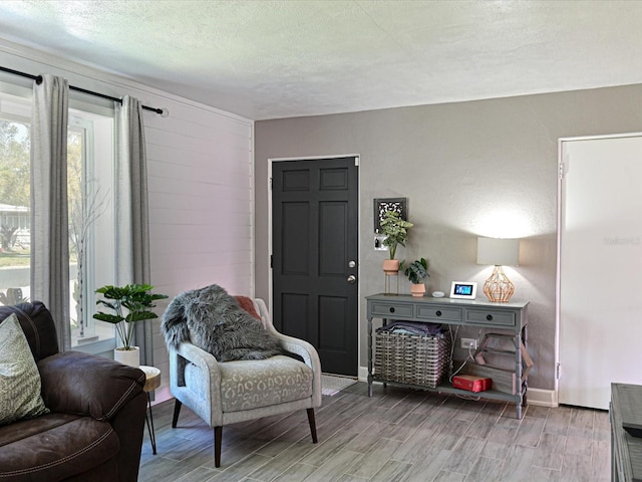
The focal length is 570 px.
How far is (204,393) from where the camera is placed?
3.27 m

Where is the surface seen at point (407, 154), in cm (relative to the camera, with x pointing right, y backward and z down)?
(75, -491, -75)

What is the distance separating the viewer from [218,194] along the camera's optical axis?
5.13m

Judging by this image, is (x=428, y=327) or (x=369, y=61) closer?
(x=369, y=61)

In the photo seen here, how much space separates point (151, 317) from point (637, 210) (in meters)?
3.46

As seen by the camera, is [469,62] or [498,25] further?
[469,62]

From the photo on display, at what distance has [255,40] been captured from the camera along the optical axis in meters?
3.24

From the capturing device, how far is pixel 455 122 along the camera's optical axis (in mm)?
4707

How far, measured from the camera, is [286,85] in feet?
13.9

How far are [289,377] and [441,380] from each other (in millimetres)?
1600

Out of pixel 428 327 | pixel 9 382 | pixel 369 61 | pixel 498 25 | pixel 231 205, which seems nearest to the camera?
pixel 9 382

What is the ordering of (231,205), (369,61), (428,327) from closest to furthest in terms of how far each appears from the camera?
1. (369,61)
2. (428,327)
3. (231,205)

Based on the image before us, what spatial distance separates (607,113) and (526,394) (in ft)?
7.25

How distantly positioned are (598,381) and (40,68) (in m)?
4.44

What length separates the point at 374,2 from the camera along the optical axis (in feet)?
8.85

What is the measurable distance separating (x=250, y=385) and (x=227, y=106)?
2.64 m

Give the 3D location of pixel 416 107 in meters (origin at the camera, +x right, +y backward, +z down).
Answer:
(0.82, -4.86, -1.14)

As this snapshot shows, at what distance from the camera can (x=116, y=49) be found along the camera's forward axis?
3.45 meters

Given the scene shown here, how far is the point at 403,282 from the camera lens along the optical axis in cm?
493

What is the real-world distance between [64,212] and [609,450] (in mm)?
3634

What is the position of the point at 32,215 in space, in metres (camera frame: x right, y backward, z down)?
(-1.69, -3.33, -0.15)

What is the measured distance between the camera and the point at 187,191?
4.73 m

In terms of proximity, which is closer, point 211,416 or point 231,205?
point 211,416
